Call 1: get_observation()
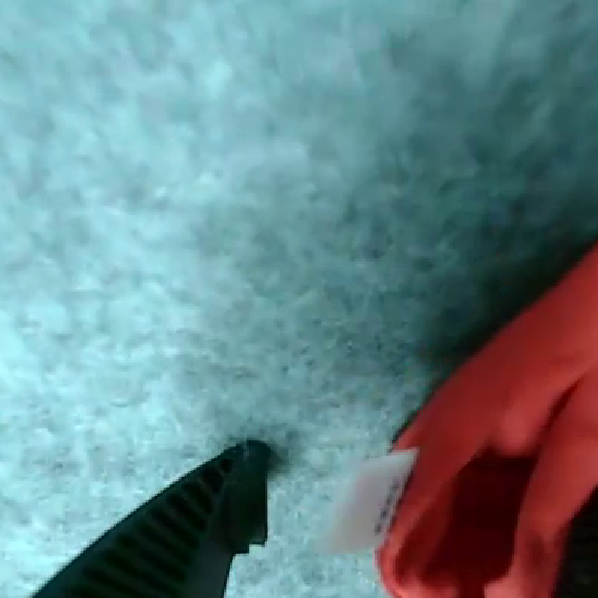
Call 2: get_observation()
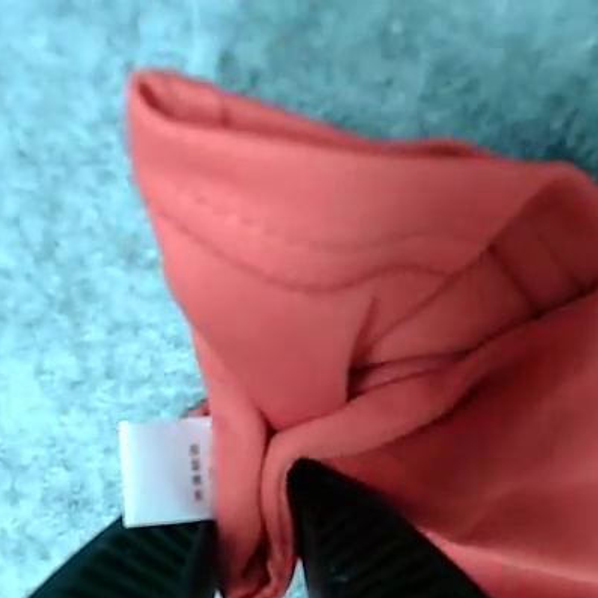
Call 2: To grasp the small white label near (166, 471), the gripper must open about 14mm.
